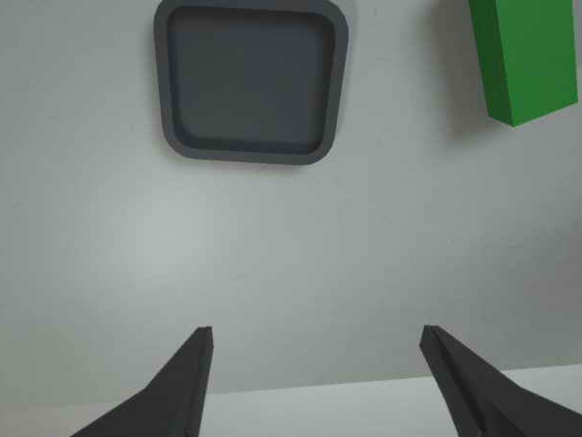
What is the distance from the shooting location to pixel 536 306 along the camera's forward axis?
1.134ft

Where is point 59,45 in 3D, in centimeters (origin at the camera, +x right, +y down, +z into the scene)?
(-15.5, -11.6, 22.7)

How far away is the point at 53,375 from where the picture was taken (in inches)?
15.05

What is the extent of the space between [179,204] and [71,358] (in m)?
0.231

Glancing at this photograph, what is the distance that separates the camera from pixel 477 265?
12.66 inches

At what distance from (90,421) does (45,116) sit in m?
1.943

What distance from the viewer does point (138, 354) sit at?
0.368 m

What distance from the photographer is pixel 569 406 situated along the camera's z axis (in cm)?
165.6

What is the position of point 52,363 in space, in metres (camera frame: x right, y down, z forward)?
(-0.259, 0.157, 0.373)

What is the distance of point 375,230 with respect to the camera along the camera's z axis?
302 millimetres

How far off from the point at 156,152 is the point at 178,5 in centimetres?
10.2

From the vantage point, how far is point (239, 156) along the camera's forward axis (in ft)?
0.839

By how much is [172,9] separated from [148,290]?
23.5 cm

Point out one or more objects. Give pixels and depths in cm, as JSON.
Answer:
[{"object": "block", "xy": [523, 33], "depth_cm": 20.7}, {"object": "tray", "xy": [250, 75], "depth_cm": 23.8}]

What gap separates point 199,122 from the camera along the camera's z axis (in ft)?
0.826
